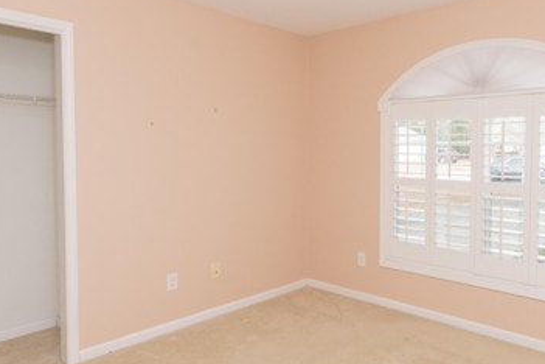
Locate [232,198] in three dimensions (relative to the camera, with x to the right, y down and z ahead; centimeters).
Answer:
(-32, 13, 398)

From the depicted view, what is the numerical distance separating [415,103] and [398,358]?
6.29 feet

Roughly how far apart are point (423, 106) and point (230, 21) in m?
1.74

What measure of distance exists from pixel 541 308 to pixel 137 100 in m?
3.13

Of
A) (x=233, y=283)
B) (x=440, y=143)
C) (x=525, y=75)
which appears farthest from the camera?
(x=233, y=283)

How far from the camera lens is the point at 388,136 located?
3777mm

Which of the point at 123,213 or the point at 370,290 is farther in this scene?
the point at 370,290

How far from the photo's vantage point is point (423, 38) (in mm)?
3485

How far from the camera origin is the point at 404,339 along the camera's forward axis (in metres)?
3.21

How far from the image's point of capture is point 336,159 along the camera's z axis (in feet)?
14.0

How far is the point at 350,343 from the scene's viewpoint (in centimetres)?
323

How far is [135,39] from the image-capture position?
331 cm

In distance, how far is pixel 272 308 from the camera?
4.00 m

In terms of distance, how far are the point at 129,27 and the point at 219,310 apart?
7.44 ft

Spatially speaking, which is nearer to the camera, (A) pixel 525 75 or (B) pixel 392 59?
(A) pixel 525 75

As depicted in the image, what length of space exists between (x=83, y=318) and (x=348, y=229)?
2193 mm

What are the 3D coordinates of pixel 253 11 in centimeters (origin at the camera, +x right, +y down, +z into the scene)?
(-13, -138, 372)

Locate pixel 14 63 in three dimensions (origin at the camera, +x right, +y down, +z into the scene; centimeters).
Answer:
(-183, -87, 360)

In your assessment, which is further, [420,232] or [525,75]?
[420,232]

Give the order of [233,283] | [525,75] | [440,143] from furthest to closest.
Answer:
[233,283], [440,143], [525,75]

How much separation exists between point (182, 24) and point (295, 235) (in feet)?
7.09

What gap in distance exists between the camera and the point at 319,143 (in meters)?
4.42

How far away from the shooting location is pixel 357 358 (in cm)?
298
